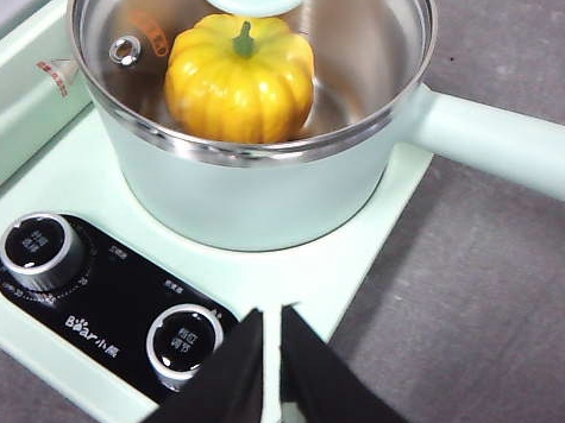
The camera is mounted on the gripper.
Query: Which lies at the greater depth: the spot at (x=376, y=4) or the spot at (x=201, y=383)?
Result: The spot at (x=376, y=4).
Query: what's the real distance the spot at (x=345, y=219) to the pumpkin at pixel (x=239, y=77)
A rough figure will do.
Result: Around 90 mm.
Query: How far from the camera would you say the pumpkin at pixel (x=239, y=77) is? A rough figure will do.
Result: Around 259 mm.
